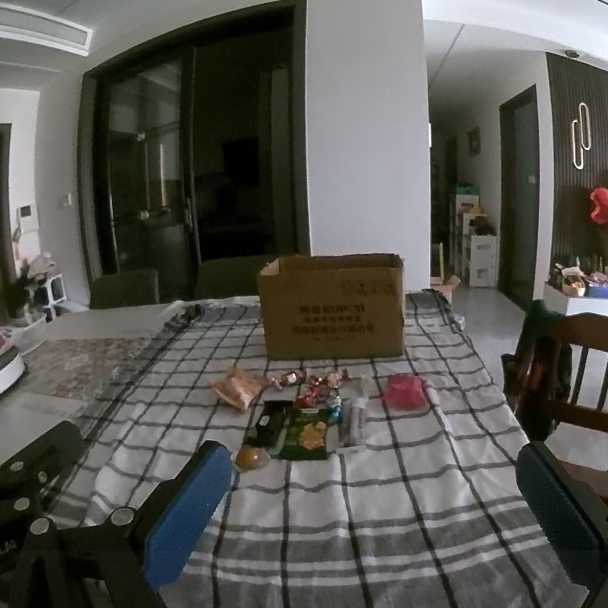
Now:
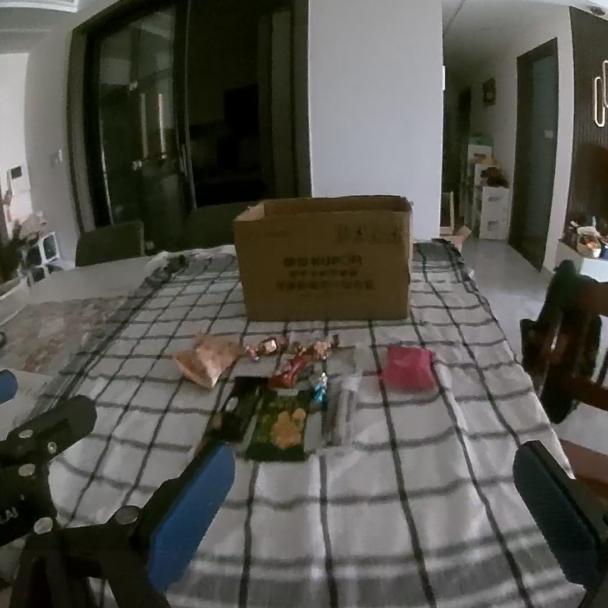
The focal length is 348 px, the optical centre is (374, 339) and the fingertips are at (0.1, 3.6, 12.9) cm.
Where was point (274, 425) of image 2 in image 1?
[301, 433]
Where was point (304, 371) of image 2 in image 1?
[321, 396]
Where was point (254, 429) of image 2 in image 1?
[285, 437]
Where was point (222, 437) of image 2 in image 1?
[258, 444]
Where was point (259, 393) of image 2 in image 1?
[286, 412]
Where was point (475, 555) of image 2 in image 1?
[463, 516]
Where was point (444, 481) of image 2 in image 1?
[436, 468]
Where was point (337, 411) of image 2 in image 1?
[351, 422]
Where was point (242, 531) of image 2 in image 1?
[281, 508]
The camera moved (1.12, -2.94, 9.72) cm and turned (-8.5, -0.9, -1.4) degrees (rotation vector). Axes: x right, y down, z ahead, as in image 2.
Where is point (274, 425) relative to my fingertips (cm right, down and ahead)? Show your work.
Match in image 1: (301, 433)
Lens distortion: small
Corrected for the turn = (301, 433) rotated by (8.5, 0.9, 1.4) degrees = (307, 377)
Parallax in y = 377 - 425 = -48 px
Pixels from centre = 377 - 339 = 38 px
Depth = (focal length * move down - pixels from centre * move ahead) / parallax = (348 * (-2.94) - 38 * 9.72) / (-48) = (-1023.12 - 369.36) / (-48) = -1392.48 / (-48) = 29.0 cm
Right of the camera: about -8.8 cm
Down from the camera: about 7.5 cm
Offset = (right, down, depth) - fingertips = (-8.8, 7.5, 29.0) - (0.1, 3.6, 12.9) = (-8.9, 3.9, 16.1) cm
Between the fingers? no
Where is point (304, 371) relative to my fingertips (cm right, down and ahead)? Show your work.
Match in image 1: (321, 396)
Lens distortion: small
Corrected for the turn = (321, 396) rotated by (8.5, 0.9, 1.4) degrees = (327, 343)
Parallax in y = 343 - 371 = -28 px
Pixels from centre = 343 - 339 = 4 px
Depth = (focal length * move down - pixels from centre * move ahead) / parallax = (348 * (-2.94) - 4 * 9.72) / (-28) = (-1023.12 - 38.88) / (-28) = -1062 / (-28) = 37.9 cm
Right of the camera = (x - centre x) * depth / focal length = (304 - 374) * 37.9 / 348 = -7.6 cm
Down from the camera = (y - centre y) * depth / focal length = (371 - 339) * 37.9 / 348 = 3.5 cm
Offset = (right, down, depth) - fingertips = (-7.6, 3.5, 37.9) - (0.1, 3.6, 12.9) = (-7.7, -0.1, 25.0) cm
Between the fingers? no
